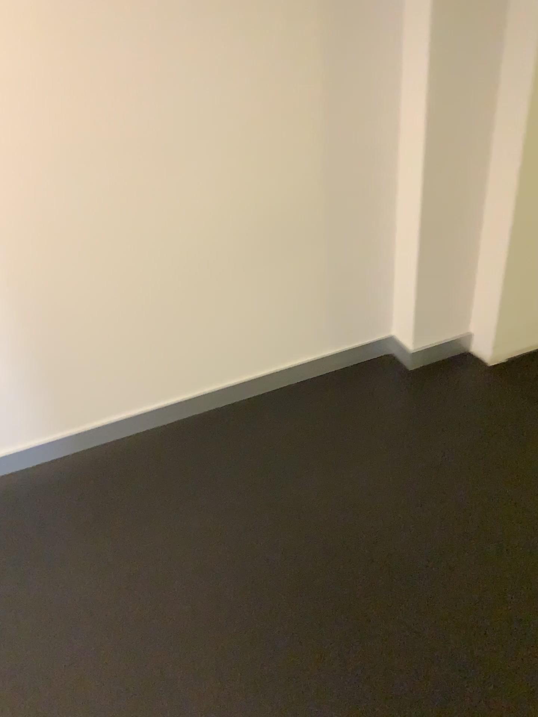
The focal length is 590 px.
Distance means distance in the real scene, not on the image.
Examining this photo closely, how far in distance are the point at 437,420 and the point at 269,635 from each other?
2.99 feet

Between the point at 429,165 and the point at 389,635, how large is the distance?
1.31m

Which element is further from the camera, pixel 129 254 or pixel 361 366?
pixel 361 366

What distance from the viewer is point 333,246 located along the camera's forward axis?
1.97 meters

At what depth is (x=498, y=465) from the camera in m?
1.80

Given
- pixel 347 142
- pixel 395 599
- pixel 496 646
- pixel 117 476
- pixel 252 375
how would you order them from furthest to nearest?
pixel 252 375
pixel 117 476
pixel 347 142
pixel 395 599
pixel 496 646

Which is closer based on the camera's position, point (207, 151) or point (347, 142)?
point (207, 151)

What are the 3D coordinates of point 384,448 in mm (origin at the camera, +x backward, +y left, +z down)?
(-1910, -366, 295)

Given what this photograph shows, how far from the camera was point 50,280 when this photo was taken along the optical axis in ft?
5.54

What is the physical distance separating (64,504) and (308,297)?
1034mm

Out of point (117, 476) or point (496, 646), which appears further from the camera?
point (117, 476)

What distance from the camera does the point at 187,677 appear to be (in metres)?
1.37

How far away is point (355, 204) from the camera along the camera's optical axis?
1.92 m

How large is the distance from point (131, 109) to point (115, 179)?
0.19m

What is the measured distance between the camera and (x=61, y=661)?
144 cm

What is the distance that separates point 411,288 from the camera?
206 centimetres

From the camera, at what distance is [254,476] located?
1860 millimetres

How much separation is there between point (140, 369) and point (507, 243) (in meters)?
1.27

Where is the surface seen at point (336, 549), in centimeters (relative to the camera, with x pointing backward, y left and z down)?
(-162, -18, 52)

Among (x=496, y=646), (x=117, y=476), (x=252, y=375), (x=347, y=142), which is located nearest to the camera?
(x=496, y=646)

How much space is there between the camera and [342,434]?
1.98m

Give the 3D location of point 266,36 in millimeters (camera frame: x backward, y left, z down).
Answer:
(-1545, 10, -832)

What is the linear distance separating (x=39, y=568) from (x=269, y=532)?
647 mm
